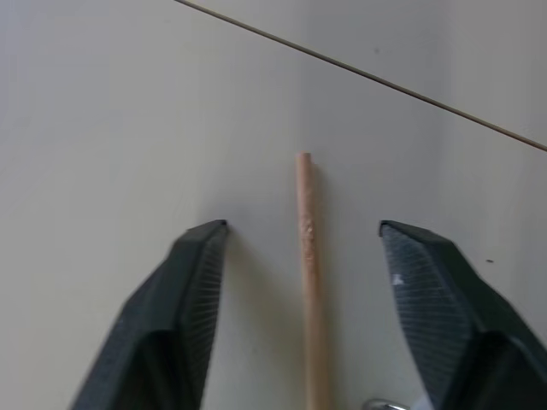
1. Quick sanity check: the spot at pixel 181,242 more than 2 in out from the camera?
Yep.
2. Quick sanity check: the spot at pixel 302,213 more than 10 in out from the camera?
Nope.
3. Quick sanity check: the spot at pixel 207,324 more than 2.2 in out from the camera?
Yep.
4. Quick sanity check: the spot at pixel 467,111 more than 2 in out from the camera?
Yep.
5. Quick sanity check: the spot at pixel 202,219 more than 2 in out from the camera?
Yep.
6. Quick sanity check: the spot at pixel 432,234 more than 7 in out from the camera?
Nope.
